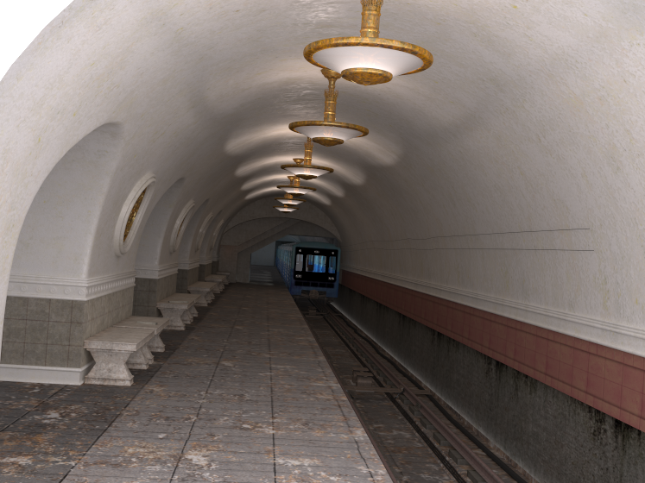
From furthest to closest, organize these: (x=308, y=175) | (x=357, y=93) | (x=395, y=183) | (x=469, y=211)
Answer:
(x=395, y=183) → (x=308, y=175) → (x=469, y=211) → (x=357, y=93)

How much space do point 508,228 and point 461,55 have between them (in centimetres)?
364

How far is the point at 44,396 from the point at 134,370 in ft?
6.59

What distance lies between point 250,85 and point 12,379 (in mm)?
4561

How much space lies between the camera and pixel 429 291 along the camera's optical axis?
16245 millimetres

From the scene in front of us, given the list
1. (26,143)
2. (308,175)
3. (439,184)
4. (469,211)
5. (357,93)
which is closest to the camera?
(26,143)

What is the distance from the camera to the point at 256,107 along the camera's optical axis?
11417mm

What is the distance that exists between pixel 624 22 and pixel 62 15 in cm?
376

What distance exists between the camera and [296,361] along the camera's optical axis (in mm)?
11840

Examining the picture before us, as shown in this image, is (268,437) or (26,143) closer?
(26,143)

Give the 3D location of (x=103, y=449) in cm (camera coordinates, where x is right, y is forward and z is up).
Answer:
(-178, 624, -170)

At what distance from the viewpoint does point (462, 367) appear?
13669mm

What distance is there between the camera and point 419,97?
9845 millimetres

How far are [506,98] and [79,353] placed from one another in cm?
556

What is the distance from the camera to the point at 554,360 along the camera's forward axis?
362 inches

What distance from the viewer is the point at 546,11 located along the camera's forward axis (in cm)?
589

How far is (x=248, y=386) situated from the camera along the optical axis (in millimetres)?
9460

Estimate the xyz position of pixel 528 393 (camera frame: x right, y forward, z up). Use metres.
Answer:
(2.77, 10.30, -2.05)

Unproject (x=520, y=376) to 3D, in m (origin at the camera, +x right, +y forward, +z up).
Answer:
(2.75, 10.65, -1.88)

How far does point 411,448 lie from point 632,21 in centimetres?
783

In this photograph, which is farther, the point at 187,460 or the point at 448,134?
the point at 448,134

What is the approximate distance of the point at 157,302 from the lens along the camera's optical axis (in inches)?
592

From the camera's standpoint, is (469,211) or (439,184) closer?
(469,211)
